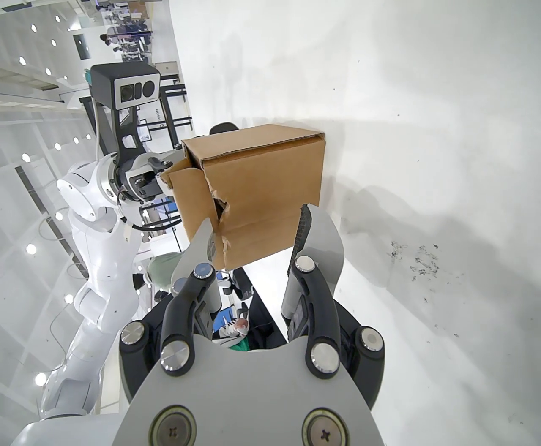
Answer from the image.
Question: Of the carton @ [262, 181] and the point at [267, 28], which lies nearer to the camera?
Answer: The carton @ [262, 181].

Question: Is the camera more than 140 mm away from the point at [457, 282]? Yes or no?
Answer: No.

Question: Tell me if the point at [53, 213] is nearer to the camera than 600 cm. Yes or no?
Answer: Yes.

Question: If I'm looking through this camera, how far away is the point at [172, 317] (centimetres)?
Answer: Roughly 6.9 cm.

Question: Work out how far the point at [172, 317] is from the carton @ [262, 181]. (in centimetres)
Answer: Roughly 7.8 cm.

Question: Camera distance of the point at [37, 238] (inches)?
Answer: Roughly 149.6 in.

